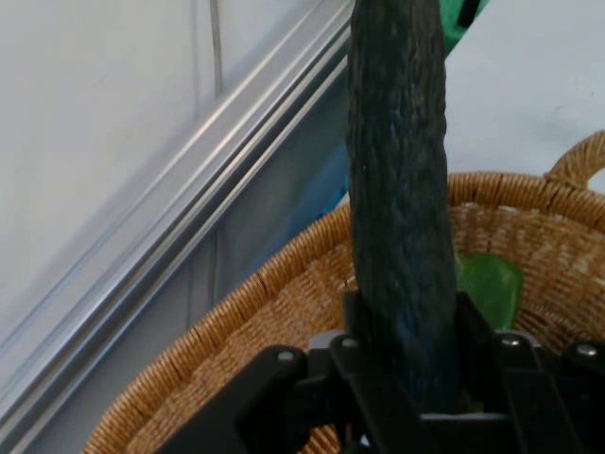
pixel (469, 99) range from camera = 48.7 cm
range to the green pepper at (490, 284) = 29.9 cm
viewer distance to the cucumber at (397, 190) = 15.3 cm
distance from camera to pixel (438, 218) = 15.6 cm
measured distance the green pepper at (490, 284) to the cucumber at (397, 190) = 16.7 cm
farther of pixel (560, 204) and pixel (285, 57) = pixel (285, 57)
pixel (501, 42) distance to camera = 51.4 cm
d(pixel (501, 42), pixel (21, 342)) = 48.2 cm
